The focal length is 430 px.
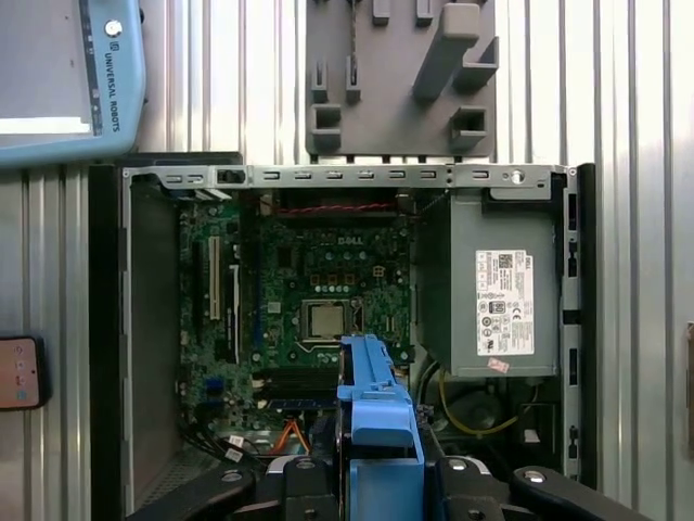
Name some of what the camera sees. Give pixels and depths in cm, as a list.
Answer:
- grey power supply box (493, 282): 31.8 cm
- disk (374, 403): 13.6 cm
- phone (16, 370): 45.4 cm

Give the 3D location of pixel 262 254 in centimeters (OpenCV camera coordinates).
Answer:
(-9.0, -1.2, 45.7)

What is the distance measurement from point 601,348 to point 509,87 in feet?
1.006

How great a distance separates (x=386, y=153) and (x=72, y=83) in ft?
1.098

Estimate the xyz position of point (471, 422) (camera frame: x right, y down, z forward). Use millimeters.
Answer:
(135, 171, 463)

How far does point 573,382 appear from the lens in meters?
0.309

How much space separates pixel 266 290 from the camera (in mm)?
457

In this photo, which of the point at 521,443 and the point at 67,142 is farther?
the point at 67,142

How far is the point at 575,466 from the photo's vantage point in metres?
0.309

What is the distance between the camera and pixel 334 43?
1.519 feet

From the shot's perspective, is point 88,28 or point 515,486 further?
point 88,28

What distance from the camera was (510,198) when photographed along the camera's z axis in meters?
0.306

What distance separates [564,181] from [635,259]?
0.795ft

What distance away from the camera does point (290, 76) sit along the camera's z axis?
0.471 metres

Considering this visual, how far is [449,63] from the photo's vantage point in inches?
15.11

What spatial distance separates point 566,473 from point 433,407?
0.167m

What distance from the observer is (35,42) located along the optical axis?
0.437 m

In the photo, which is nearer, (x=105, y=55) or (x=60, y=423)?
(x=105, y=55)
